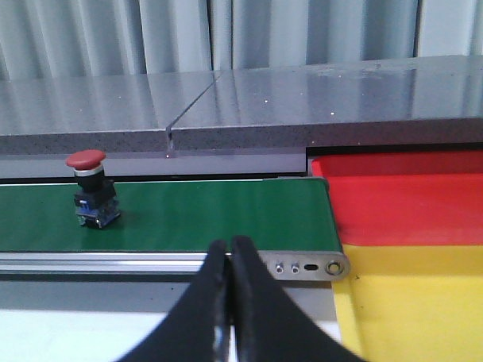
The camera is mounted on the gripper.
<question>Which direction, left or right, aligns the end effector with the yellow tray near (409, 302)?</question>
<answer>Right.</answer>
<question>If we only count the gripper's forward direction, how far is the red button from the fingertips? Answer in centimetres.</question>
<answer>27.7 cm.</answer>
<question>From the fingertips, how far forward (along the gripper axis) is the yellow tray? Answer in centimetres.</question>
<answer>20.2 cm.</answer>
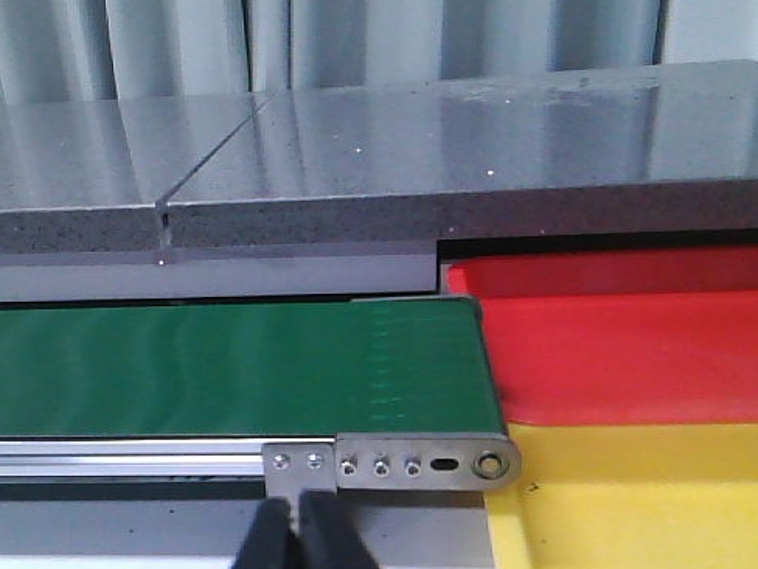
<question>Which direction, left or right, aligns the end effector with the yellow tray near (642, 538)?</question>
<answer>Right.</answer>
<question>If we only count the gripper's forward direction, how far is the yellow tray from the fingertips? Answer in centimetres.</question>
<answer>21.2 cm.</answer>
